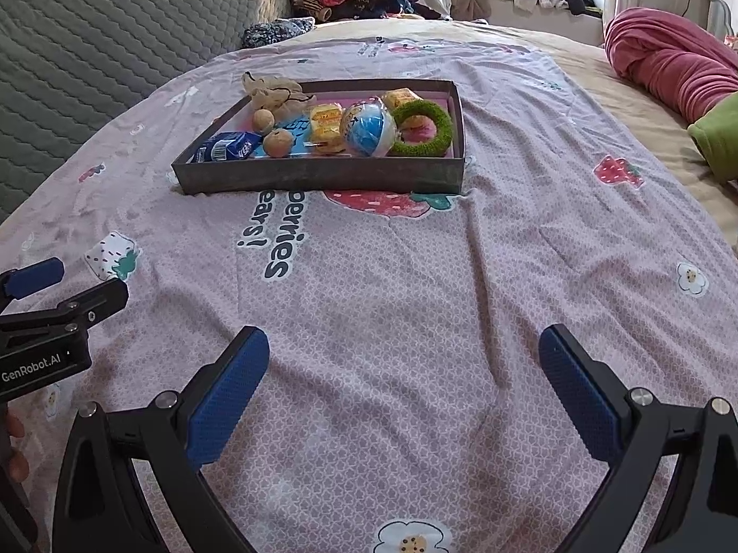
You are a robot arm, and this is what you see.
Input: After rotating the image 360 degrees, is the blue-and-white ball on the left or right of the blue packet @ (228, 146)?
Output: right
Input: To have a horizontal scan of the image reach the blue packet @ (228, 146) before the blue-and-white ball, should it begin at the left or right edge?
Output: left
